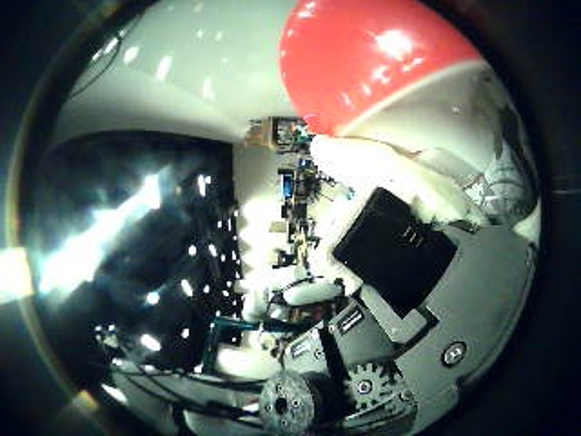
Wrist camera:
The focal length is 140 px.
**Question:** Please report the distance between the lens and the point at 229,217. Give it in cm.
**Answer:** ~589.1 centimetres

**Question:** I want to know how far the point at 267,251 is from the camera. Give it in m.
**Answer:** ~6.459 metres

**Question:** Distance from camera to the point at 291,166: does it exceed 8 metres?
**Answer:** No

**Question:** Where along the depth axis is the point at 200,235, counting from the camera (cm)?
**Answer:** ~406.2 centimetres

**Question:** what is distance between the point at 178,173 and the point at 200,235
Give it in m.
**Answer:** ~2.085 metres

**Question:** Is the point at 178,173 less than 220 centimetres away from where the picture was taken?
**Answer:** No

